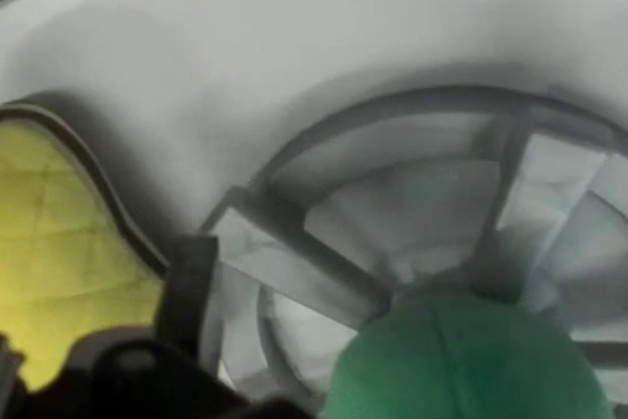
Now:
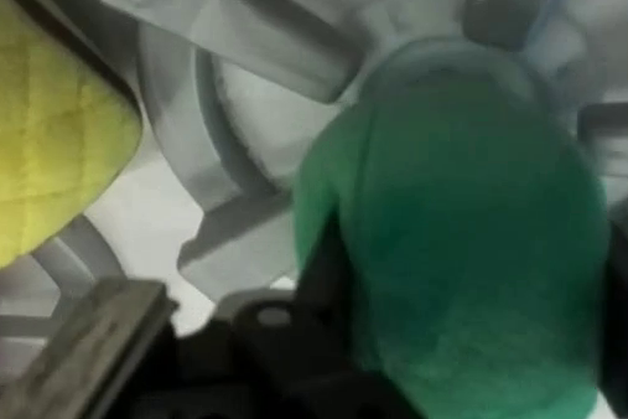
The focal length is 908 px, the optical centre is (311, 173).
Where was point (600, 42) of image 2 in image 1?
[569, 294]
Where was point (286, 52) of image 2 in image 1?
[335, 293]
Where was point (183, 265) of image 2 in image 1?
out of view
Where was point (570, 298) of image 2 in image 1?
moved
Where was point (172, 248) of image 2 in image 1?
out of view
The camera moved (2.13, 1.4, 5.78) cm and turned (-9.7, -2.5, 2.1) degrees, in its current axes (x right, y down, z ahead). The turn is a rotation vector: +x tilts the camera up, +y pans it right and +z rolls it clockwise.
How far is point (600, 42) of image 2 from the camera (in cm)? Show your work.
Match in image 1: (569, 294)
Lens distortion: small
With the camera's turn undone = (569, 294) rotated by (9.7, 2.5, -2.1) degrees = (612, 130)
Disparity in y = 130 − 42 = 88 px
Pixels from centre = 130 − 173 = -43 px
Depth = (focal length × move down − pixels from centre × move ahead) ÷ disparity = (908 × 1.4 − (-43) × 5.78) ÷ 88 = (1271.2 − (-248.54)) ÷ 88 = 1519.74 ÷ 88 = 17.3 cm
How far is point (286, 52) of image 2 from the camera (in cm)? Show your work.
Match in image 1: (335, 293)
Lens distortion: small
With the camera's turn undone = (335, 293) rotated by (9.7, 2.5, -2.1) degrees = (376, 137)
Disparity in x = 376 − 286 = 90 px
Pixels from centre = 376 − 311 = 65 px
Depth = (focal length × move right − pixels from centre × move ahead) ÷ disparity = (908 × 2.13 − 65 × 5.78) ÷ 90 = (1934.04 − 375.7) ÷ 90 = 1558.34 ÷ 90 = 17.3 cm
